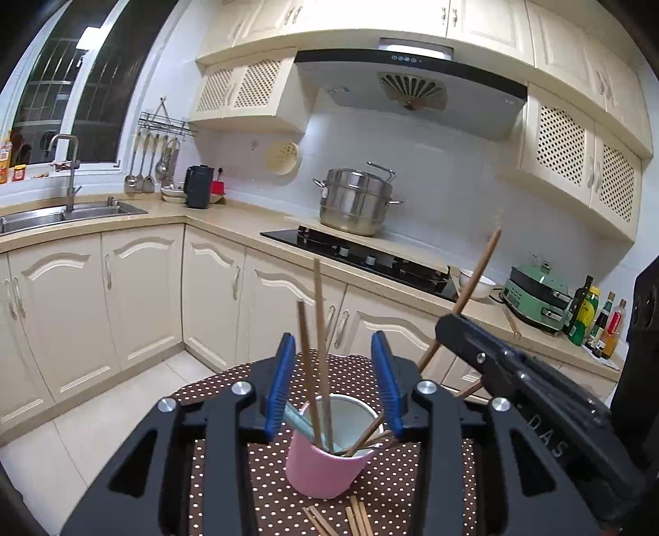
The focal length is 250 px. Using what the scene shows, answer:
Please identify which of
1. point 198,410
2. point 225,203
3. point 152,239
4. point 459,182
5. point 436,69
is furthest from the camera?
point 225,203

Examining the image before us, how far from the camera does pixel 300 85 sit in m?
1.06

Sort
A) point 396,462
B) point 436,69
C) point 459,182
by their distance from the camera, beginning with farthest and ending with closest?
point 459,182, point 436,69, point 396,462

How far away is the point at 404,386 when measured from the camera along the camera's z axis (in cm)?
8.0

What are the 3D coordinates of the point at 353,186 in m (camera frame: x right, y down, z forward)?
(0.082, -0.339, 0.917)

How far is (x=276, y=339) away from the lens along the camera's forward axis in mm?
934

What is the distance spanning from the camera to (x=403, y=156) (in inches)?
45.11

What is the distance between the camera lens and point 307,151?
1.33 m

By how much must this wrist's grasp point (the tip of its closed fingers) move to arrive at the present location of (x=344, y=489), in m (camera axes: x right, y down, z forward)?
(0.015, 0.203, 0.078)

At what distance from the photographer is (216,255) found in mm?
965

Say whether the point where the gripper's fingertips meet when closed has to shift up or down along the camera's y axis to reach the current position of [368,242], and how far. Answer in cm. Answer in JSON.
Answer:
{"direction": "up", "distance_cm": 15.4}

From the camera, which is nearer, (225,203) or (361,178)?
(361,178)

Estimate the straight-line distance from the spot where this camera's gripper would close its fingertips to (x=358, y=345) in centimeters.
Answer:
70.9

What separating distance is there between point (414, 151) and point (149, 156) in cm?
151.7

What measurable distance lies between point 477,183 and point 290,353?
4.175ft

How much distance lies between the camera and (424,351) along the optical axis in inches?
28.61

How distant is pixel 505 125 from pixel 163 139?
72.07 inches

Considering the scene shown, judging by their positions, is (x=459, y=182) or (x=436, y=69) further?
(x=459, y=182)

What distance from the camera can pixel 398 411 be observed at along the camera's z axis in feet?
0.23

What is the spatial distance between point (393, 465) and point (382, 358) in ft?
0.92

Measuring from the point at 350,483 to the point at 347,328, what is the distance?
608 millimetres

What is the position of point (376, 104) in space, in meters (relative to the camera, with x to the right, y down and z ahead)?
(0.231, -0.887, 1.081)

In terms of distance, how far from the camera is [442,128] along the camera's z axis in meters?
1.03

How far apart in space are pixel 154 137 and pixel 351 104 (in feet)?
3.88

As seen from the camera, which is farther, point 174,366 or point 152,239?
point 174,366

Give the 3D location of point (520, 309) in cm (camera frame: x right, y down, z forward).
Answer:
(68.8, 11.9, 73.2)

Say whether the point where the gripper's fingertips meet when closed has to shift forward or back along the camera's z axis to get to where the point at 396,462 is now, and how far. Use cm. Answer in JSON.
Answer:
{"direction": "forward", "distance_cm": 13.5}
